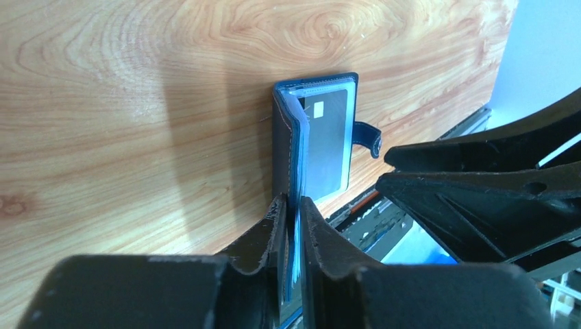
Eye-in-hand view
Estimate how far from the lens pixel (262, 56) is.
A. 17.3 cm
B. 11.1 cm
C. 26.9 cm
A
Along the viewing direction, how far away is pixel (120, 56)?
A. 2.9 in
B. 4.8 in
B
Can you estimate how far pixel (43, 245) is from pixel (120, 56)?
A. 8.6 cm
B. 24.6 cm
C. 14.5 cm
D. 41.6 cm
A
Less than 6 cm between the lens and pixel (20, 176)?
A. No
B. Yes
A
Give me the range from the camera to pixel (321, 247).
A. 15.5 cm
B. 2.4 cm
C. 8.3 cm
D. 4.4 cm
C
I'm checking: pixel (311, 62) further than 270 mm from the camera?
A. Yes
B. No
B
